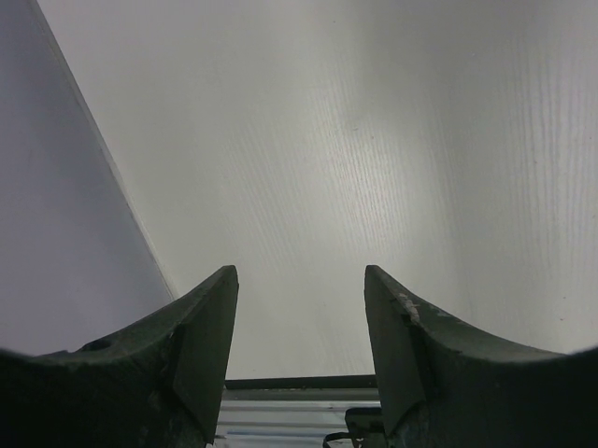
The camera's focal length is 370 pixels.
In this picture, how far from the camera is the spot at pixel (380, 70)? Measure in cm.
27.5 cm
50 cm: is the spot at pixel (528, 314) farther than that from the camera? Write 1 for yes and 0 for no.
0
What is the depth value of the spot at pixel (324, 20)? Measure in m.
0.268 m
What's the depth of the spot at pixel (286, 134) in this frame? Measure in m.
0.313 m
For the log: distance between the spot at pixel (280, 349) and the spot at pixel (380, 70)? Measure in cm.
31.4 cm
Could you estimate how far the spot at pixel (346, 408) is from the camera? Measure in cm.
44.1 cm
